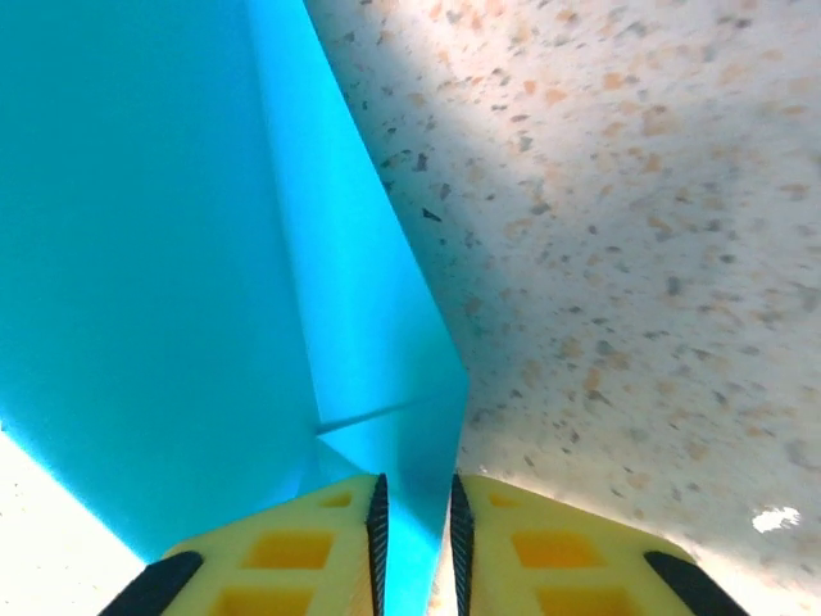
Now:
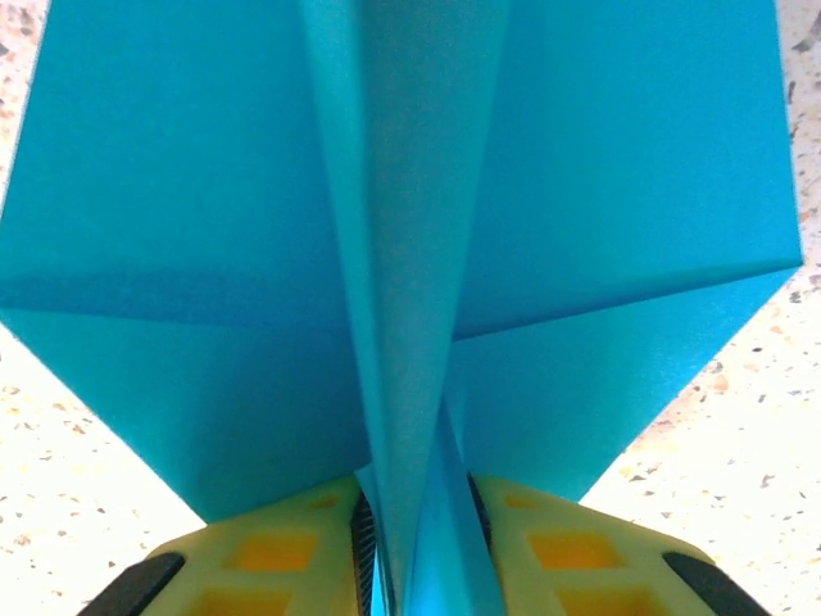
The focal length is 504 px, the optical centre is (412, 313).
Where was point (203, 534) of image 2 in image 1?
on the gripper
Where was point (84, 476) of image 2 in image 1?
out of view
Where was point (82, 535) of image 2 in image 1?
out of view
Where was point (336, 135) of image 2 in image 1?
out of view
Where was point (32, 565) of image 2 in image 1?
out of view
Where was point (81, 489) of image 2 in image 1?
out of view
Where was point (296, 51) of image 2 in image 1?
out of view
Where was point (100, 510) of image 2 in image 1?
out of view
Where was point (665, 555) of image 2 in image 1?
on the gripper
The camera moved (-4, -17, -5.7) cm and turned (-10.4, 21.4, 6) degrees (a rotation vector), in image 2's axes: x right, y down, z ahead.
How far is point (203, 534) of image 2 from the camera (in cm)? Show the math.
Same point in image 1: it moves with the camera, so can't triangulate
Estimated depth ≈ 6.9 cm
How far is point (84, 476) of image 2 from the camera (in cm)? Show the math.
Same point in image 1: out of view, so can't triangulate
Estimated depth ≈ 10.0 cm
